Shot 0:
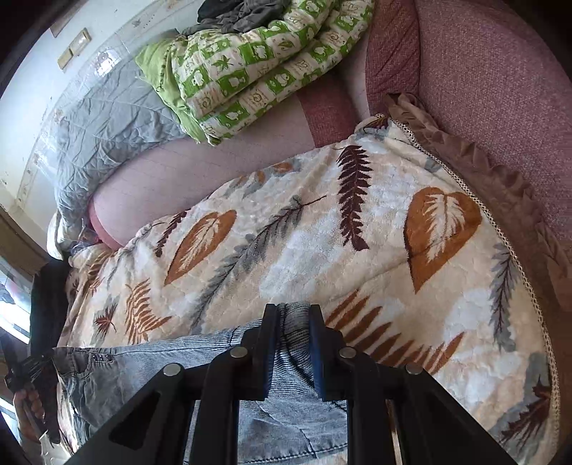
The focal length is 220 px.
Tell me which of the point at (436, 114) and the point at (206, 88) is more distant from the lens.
The point at (436, 114).

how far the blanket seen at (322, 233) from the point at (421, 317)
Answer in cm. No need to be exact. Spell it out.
Sixteen centimetres.

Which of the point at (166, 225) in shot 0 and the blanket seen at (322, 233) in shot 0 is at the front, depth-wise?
The blanket seen at (322, 233) in shot 0.

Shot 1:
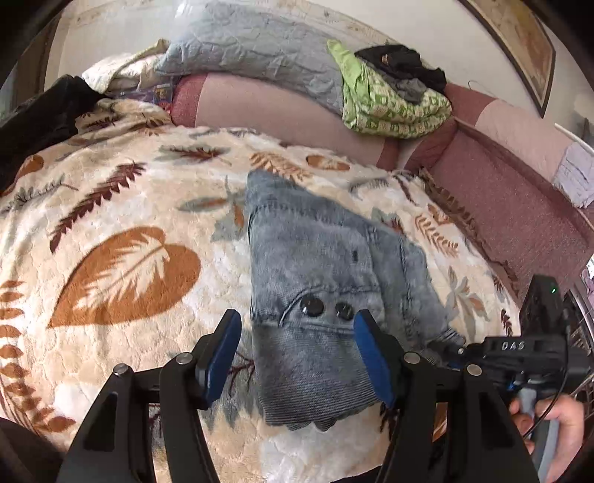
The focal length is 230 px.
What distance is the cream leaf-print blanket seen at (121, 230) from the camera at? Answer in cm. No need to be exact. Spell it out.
Nineteen centimetres.

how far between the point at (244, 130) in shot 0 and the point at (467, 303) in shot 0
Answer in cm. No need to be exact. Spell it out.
Forty-four centimetres.

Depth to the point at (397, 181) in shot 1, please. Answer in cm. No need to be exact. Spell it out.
Sixty-six centimetres.

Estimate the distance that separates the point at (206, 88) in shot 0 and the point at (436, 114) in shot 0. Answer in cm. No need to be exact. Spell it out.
Forty-one centimetres.

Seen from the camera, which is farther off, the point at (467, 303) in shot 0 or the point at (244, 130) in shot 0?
The point at (244, 130) in shot 0.

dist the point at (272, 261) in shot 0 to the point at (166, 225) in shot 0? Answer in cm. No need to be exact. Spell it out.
Thirty-two centimetres.

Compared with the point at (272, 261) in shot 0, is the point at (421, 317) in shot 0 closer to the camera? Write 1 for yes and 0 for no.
1

